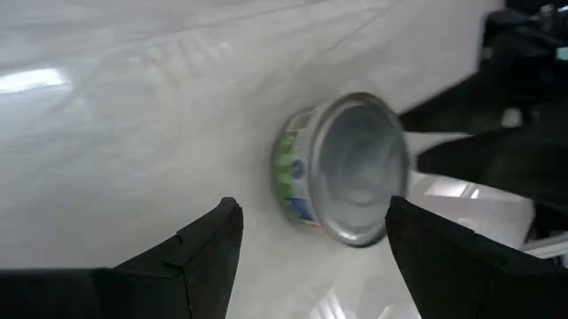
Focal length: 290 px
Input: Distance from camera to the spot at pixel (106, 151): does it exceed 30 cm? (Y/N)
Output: N
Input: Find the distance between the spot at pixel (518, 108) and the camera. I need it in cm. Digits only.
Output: 17
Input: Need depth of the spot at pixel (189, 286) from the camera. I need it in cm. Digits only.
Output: 6
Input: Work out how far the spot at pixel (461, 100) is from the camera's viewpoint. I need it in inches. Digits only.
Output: 7
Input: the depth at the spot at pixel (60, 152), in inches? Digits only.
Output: 4
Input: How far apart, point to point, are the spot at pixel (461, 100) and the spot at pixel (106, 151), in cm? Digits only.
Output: 19
